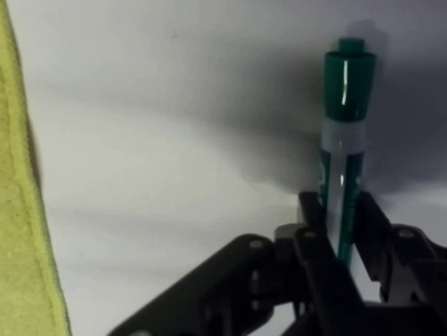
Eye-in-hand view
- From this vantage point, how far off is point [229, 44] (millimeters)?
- Point [229, 44] sits about 142 mm away.
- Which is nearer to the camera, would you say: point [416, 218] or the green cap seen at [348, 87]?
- The green cap seen at [348, 87], by the look of it.
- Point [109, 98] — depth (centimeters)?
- Roughly 15.6 cm.
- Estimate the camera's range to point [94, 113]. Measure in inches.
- The camera is 6.3 in from point [94, 113].
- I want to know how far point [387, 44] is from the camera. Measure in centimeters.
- The camera is 13.7 cm from point [387, 44].
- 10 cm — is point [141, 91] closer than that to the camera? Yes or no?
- No.
